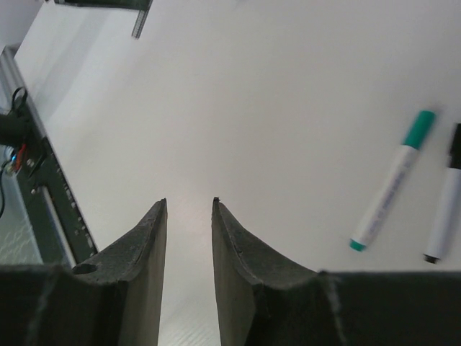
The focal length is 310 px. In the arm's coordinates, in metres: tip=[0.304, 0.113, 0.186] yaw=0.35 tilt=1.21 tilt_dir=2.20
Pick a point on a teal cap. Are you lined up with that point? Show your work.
Teal cap: pixel (420, 129)
Where the gripper would land if lowered straight down: (299, 225)
Gap right in the image ~ 0.102 m
Gap up in the image ~ 0.070 m
Image right, in the arm's axes = (cos(yaw), sin(yaw)) = (cos(0.35), sin(0.35)) = (0.939, 0.343)
Image up, in the arm's axes = (-sin(yaw), cos(yaw)) = (-0.343, 0.939)
Move = gap right * image right + gap up * image up = 0.102 * (0.939, 0.343) + 0.070 * (-0.343, 0.939) = (0.072, 0.101) m
New position = tip + move = (0.304, 0.113) + (0.072, 0.101) = (0.376, 0.214) m
Distance to move = sqrt(0.072**2 + 0.101**2) = 0.124 m
Lined up (within 0.02 m)? 0.124 >= 0.02, so no
